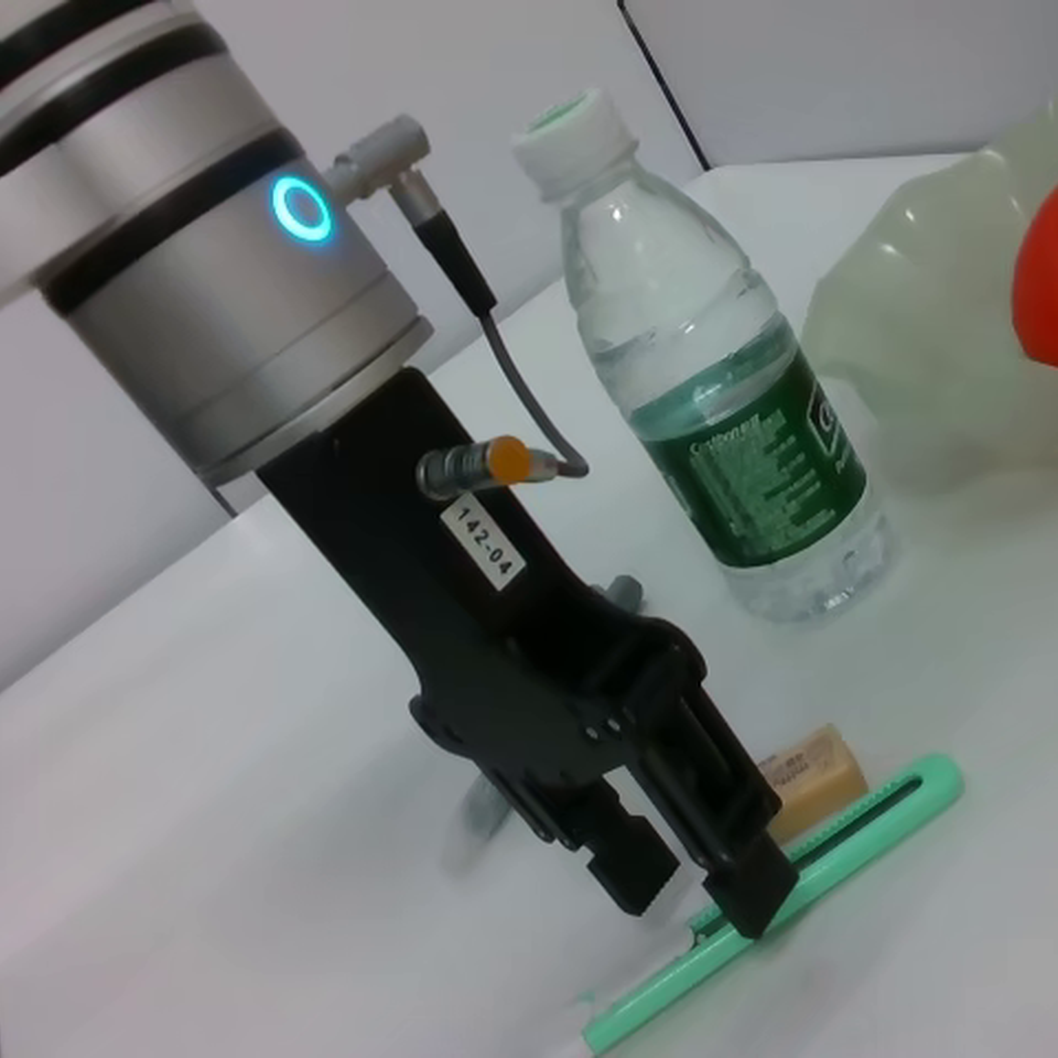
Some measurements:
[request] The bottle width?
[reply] about 2.3 inches
